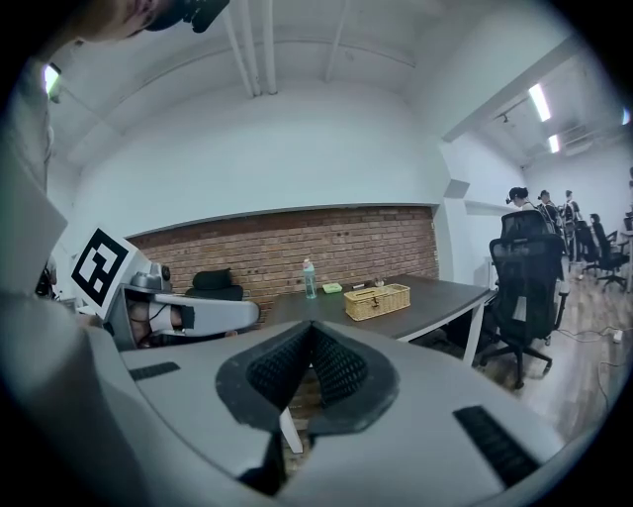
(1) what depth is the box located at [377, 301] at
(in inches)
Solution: 23.9 inches
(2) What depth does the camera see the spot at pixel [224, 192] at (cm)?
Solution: 102.0 centimeters
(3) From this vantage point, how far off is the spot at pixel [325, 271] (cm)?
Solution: 124.1 centimeters
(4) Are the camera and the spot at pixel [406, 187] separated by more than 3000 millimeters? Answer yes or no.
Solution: No
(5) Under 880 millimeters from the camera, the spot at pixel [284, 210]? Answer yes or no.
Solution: No
